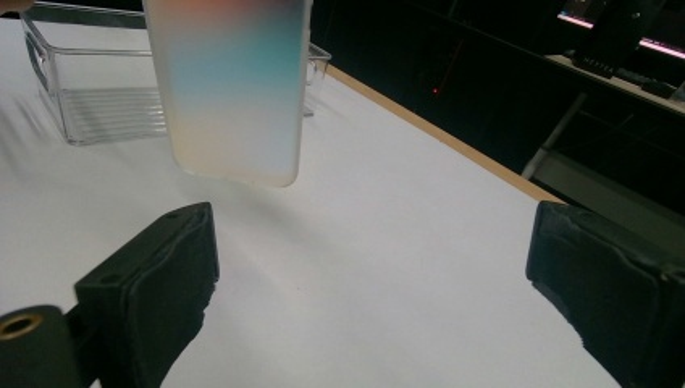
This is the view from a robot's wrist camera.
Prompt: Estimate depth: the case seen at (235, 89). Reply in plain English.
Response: The camera is separated from the case seen at (235, 89) by 6.9 inches.

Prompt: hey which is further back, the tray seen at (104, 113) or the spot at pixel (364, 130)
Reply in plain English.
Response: Of the tray seen at (104, 113) and the spot at pixel (364, 130), the more remote from the camera is the spot at pixel (364, 130).

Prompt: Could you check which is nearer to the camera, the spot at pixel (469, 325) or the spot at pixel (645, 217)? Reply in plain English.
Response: The spot at pixel (469, 325) and the spot at pixel (645, 217) differ in depth, and the closer of them is the spot at pixel (469, 325).

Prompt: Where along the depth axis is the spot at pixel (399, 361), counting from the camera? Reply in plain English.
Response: Looking through the camera, the spot at pixel (399, 361) is about 7.9 inches away.

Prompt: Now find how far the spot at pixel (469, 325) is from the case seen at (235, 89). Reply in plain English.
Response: In the real scene, the case seen at (235, 89) and the spot at pixel (469, 325) are separated by 8.1 inches, point to point.

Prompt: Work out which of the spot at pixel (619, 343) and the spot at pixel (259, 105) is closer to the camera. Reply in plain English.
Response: When the spot at pixel (619, 343) and the spot at pixel (259, 105) are compared by distance to the camera, the closer is the spot at pixel (619, 343).

